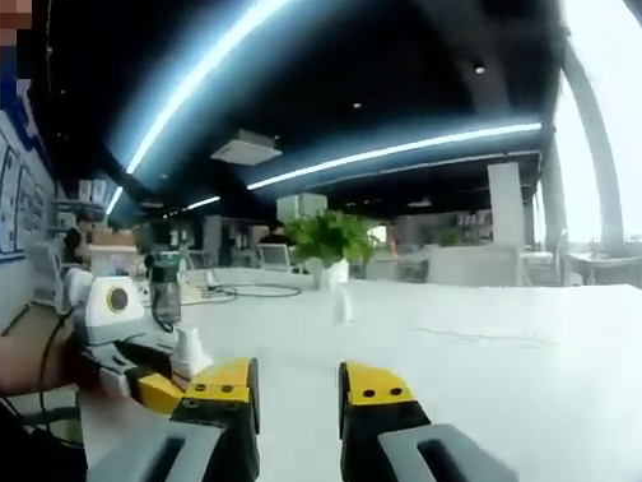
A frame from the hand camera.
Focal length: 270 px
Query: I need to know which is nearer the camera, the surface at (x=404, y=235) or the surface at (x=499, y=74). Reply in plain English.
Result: Of the two, the surface at (x=404, y=235) and the surface at (x=499, y=74), the one nearest the camera is the surface at (x=499, y=74).
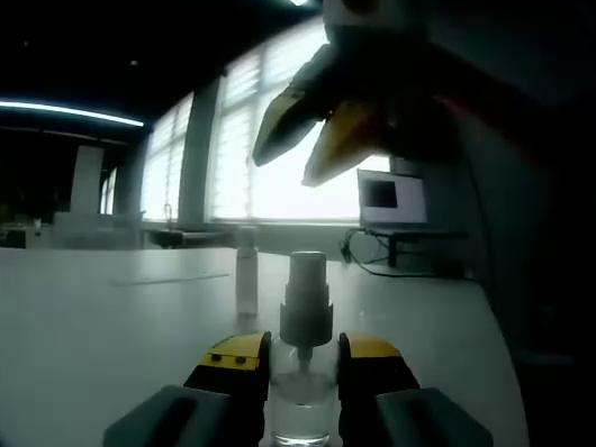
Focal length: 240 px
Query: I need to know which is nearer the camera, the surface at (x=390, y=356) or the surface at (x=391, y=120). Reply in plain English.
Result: Of the two, the surface at (x=390, y=356) and the surface at (x=391, y=120), the one nearest the camera is the surface at (x=390, y=356).
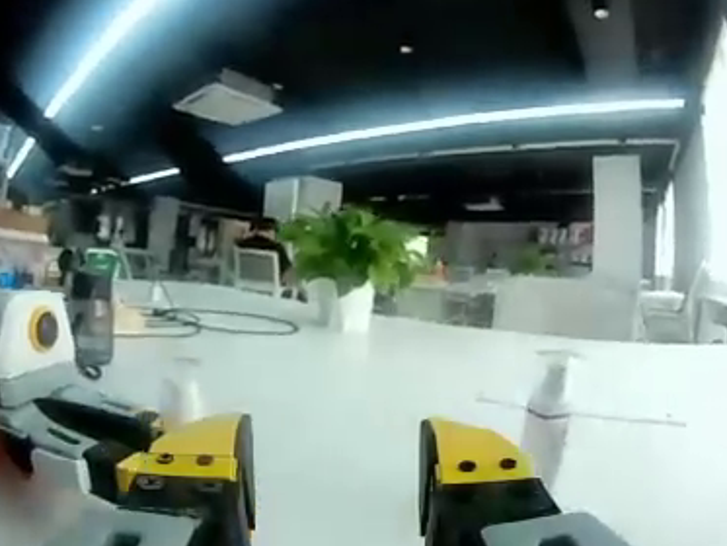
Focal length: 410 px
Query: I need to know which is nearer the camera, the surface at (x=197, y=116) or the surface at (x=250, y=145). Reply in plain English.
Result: Of the two, the surface at (x=197, y=116) and the surface at (x=250, y=145), the one nearest the camera is the surface at (x=197, y=116).
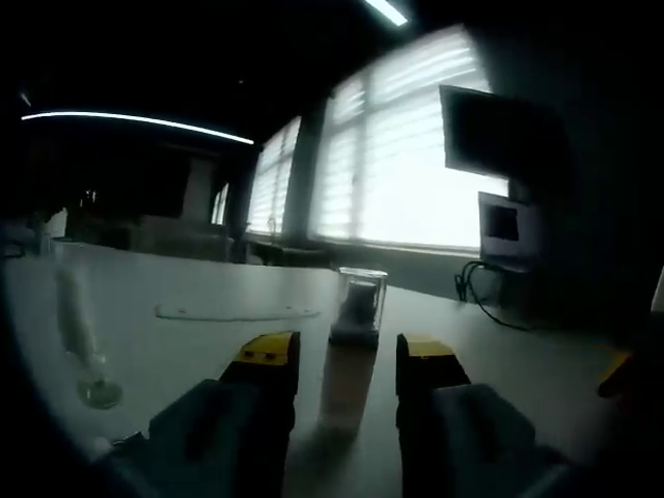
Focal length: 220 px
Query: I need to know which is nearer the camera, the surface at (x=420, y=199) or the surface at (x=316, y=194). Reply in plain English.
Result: Of the two, the surface at (x=420, y=199) and the surface at (x=316, y=194), the one nearest the camera is the surface at (x=420, y=199).
